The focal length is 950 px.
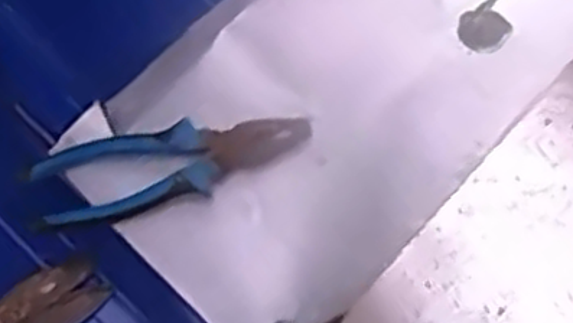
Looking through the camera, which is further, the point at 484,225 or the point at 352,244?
the point at 352,244

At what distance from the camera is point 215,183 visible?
0.642 metres

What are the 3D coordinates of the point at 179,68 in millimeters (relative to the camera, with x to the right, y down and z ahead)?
(-75, -66, 669)

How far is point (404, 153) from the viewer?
64.3cm

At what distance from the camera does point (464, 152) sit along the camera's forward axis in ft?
2.086

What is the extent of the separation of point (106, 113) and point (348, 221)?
18.4 cm

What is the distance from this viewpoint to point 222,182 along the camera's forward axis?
645 mm

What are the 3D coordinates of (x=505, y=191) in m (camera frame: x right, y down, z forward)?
(0.078, 0.010, 0.339)

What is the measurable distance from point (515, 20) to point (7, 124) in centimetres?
36.9

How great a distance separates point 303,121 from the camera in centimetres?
63.4

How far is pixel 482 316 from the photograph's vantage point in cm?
33.6

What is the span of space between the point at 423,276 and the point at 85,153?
34.8 cm

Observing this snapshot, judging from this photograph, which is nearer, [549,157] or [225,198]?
[549,157]

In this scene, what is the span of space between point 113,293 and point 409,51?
0.265 m

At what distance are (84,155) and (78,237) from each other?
68 millimetres

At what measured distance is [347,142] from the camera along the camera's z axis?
0.649 meters

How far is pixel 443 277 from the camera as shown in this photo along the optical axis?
1.113 feet

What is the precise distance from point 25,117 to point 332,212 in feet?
0.775

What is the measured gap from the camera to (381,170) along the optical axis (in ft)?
2.111

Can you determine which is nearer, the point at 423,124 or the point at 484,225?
the point at 484,225

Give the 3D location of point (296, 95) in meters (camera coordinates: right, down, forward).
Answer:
(0.007, -0.045, 0.656)
